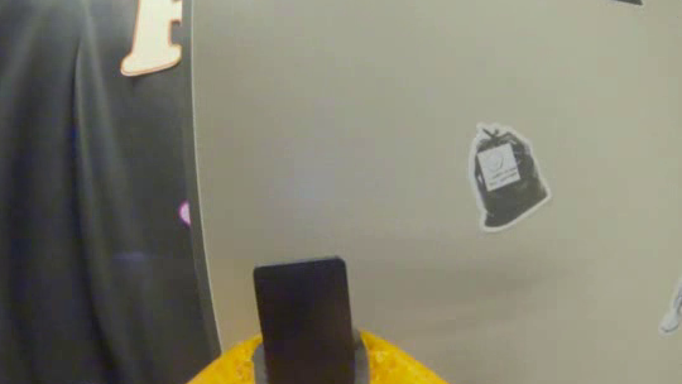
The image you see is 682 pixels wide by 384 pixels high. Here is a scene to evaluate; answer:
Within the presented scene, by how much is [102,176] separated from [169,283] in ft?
1.012

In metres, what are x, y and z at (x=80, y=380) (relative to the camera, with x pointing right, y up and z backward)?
(-0.521, -0.456, -0.636)

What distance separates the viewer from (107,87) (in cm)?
82.9

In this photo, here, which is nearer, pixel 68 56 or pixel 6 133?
pixel 6 133

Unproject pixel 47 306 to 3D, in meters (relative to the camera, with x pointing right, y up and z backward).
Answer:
(-0.557, -0.265, -0.622)

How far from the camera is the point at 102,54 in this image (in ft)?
2.753

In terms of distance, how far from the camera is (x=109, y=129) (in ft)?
2.686

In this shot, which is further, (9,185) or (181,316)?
(181,316)

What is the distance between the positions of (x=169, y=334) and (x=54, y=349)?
0.255 metres

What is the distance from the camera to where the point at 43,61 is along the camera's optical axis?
0.708 m

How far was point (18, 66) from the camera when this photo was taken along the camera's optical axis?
622 millimetres

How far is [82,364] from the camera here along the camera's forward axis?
666 mm

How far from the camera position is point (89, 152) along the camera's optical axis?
0.812 metres

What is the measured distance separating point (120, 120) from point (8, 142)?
27.8 centimetres

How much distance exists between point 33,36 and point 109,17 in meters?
0.240

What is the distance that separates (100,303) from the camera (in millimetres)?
777

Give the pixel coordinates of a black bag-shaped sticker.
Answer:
[509, 177]
